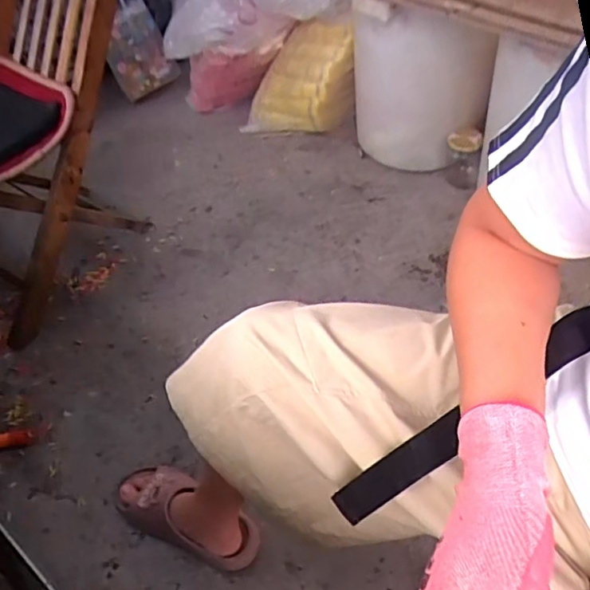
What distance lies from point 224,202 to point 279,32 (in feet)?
1.427

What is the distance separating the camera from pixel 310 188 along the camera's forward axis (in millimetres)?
1389

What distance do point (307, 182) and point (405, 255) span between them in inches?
13.02

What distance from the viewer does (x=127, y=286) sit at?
124.1cm

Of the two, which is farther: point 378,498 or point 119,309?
point 119,309

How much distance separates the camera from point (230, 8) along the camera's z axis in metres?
1.347

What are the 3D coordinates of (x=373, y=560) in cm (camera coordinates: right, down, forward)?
(11.9, 40.2, 86.2)

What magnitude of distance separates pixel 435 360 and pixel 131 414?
27.28 inches

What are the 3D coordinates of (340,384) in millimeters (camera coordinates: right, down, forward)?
(43, 85, 539)

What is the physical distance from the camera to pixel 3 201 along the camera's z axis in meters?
1.014

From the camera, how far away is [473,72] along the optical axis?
125.2cm

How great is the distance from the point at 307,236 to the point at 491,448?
1.022 m

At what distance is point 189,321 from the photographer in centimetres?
116.6

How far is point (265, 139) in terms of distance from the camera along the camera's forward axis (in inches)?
59.08

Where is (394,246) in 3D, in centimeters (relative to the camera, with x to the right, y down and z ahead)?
(22.0, -10.7, 126.1)

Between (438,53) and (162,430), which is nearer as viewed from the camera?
(162,430)

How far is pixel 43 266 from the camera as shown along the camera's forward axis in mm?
1187

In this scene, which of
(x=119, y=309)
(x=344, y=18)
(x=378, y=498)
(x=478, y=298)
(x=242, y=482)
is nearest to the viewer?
(x=478, y=298)

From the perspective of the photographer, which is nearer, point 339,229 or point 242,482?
point 242,482

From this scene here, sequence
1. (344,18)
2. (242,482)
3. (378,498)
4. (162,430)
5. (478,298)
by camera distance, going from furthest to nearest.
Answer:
(344,18), (162,430), (242,482), (378,498), (478,298)

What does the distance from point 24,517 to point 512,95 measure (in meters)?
1.120

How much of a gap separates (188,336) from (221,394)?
523 mm

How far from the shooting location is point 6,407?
1.070m
